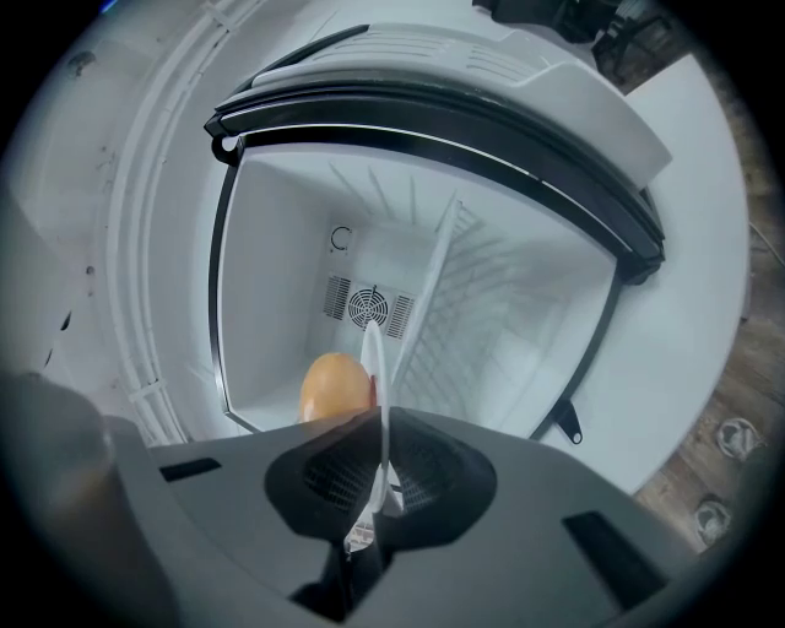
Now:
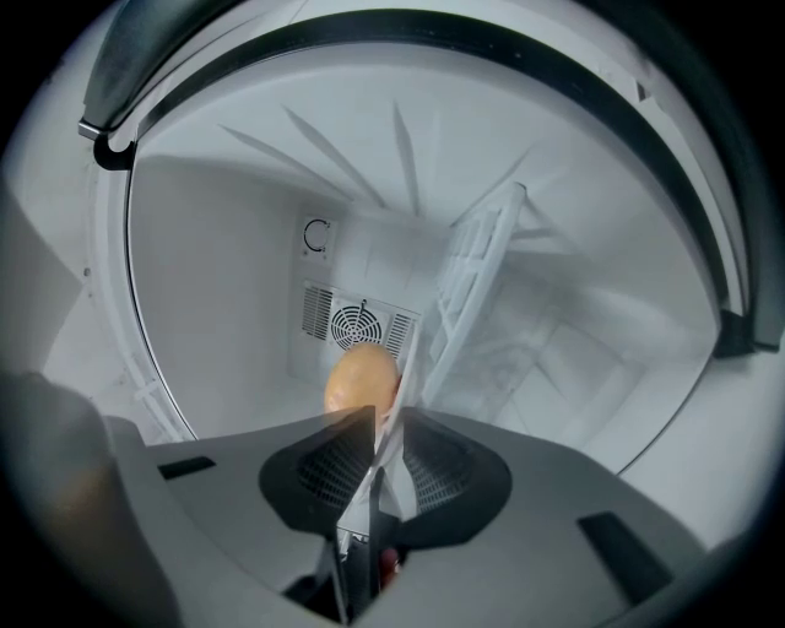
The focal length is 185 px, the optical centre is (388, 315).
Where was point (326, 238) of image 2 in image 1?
[348, 240]
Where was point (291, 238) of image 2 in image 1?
[321, 240]
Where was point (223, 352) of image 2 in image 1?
[267, 317]
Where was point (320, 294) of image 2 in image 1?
[340, 282]
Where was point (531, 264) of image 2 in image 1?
[493, 255]
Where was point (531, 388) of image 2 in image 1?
[503, 343]
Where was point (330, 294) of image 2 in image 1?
[348, 282]
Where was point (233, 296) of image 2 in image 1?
[282, 273]
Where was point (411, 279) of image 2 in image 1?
[409, 268]
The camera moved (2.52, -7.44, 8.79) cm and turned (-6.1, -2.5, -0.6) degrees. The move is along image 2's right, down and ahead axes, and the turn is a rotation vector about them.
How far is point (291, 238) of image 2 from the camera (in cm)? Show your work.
Match in image 1: (321, 240)
Lens distortion: too large to triangulate
Depth ≈ 23.7 cm
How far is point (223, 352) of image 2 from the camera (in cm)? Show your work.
Match in image 1: (267, 317)
Lens distortion: too large to triangulate
Depth ≈ 18.6 cm
